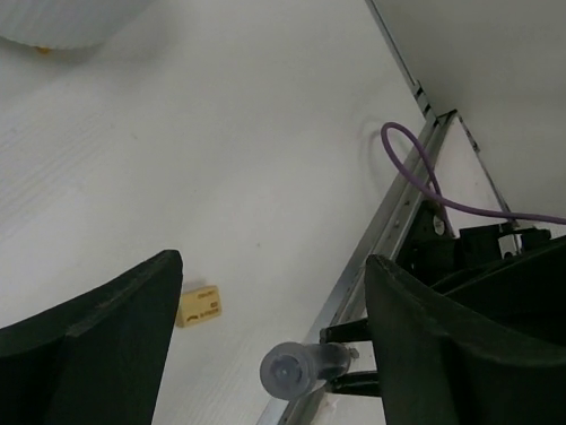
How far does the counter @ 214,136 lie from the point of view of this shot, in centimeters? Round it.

The counter @ 214,136 sits about 35 cm away.

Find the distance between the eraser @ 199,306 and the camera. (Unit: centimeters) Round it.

Roughly 31 cm.

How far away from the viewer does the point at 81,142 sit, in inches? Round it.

Estimated at 11 in.

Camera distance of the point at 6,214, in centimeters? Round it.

24 cm from the camera.

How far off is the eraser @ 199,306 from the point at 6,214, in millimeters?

131 mm

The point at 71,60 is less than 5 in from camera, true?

No

